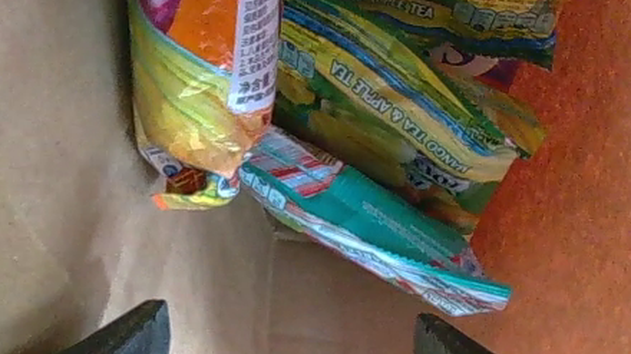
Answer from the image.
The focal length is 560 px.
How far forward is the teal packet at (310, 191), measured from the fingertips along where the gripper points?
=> ~3.1 in
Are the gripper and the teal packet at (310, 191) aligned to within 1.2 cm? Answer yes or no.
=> no
